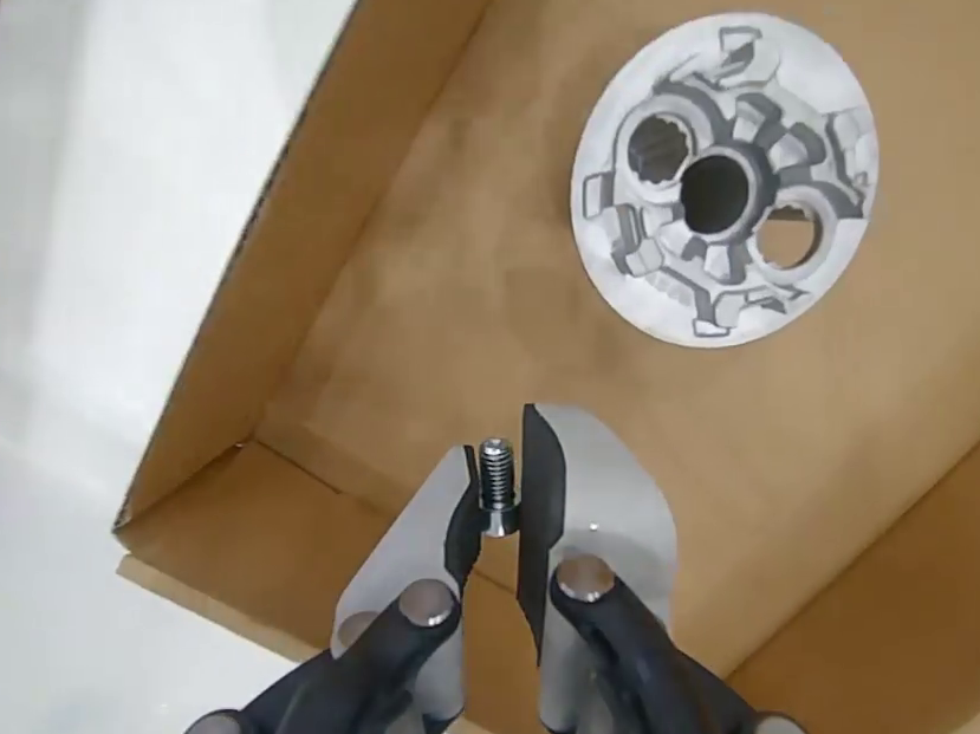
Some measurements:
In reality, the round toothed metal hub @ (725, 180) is 2.3 inches wide.
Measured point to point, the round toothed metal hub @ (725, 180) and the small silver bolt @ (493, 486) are 3.0 inches apart.
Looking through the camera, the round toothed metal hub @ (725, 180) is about 4.2 inches away.
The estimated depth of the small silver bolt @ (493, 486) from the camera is 4.6 inches.
